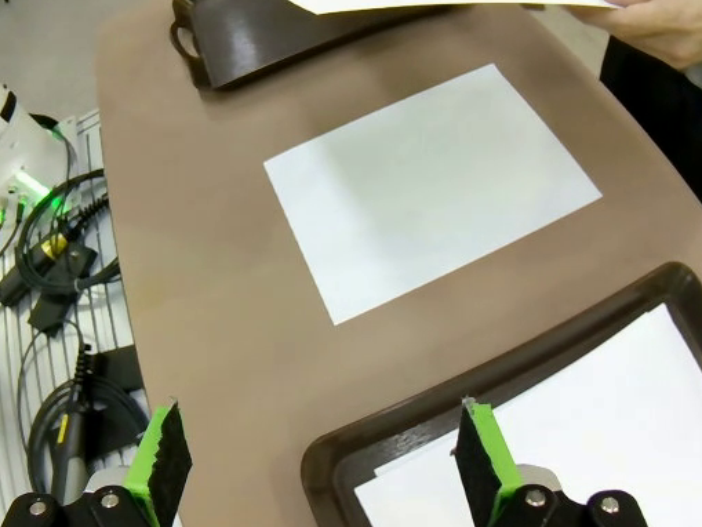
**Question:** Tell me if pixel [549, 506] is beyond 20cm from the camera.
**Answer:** No.

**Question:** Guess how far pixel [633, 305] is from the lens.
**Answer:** 39.3cm.

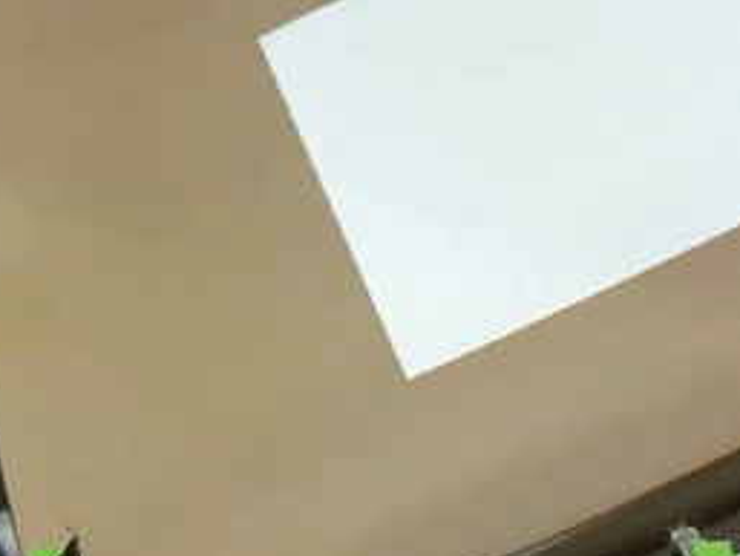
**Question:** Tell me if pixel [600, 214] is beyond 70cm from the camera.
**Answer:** No.

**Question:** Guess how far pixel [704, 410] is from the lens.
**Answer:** 41.2cm.

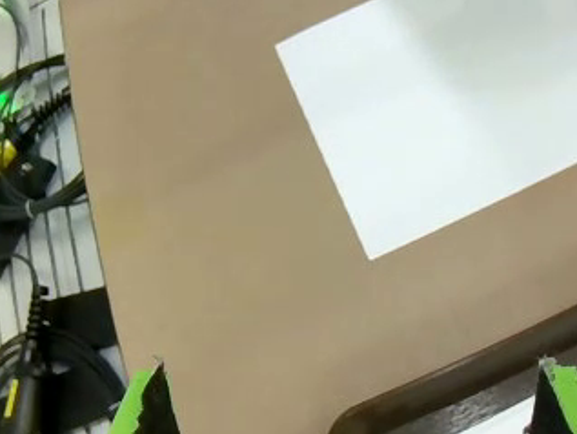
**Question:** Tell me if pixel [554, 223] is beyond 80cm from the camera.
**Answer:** No.

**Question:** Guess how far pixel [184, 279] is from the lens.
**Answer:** 48.1cm.

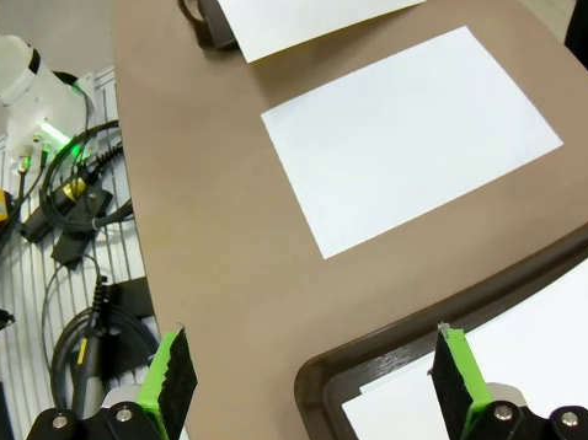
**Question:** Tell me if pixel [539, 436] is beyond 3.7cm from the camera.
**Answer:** Yes.

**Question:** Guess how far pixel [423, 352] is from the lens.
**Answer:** 38.0cm.

